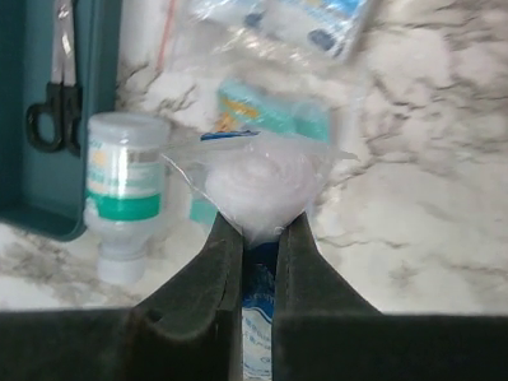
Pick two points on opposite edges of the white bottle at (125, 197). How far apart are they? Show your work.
Physical span ≈ 4.3 cm
Edge pixels: (86, 196), (162, 199)
Span in pixels = √((162 − 86)² + (199 − 196)²) = 76 px
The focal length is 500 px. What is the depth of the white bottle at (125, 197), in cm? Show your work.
Distance from the camera = focal length × physical span / span in pixels = 500 × 4.3 / 76 = 28.3 cm
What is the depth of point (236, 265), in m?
0.099
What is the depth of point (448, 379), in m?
0.031
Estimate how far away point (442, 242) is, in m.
0.271
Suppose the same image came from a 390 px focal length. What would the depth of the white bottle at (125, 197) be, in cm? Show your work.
Distance from the camera = focal length × physical span / span in pixels = 390 × 4.3 / 76 = 22.1 cm
